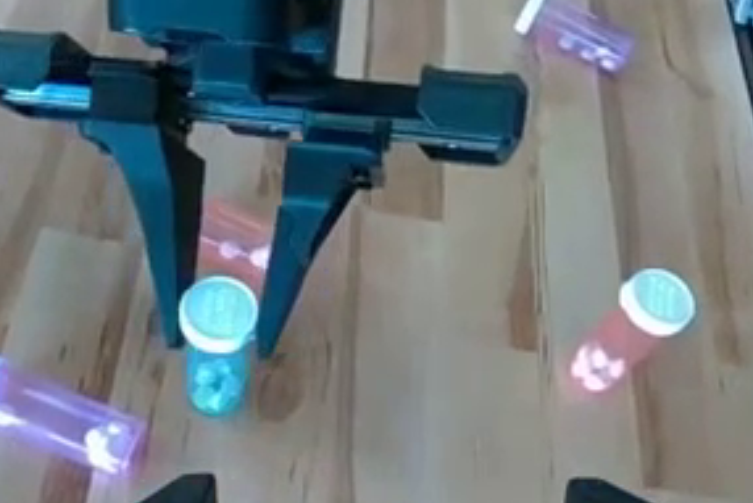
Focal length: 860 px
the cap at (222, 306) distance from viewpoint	289 millimetres
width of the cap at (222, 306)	26 millimetres
